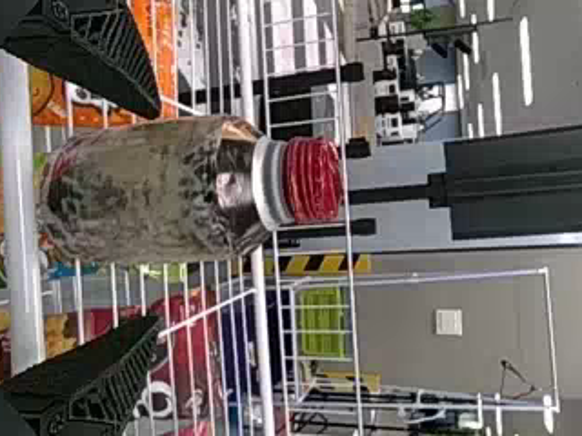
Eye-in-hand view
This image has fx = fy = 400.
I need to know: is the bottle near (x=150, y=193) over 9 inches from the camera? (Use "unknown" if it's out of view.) no
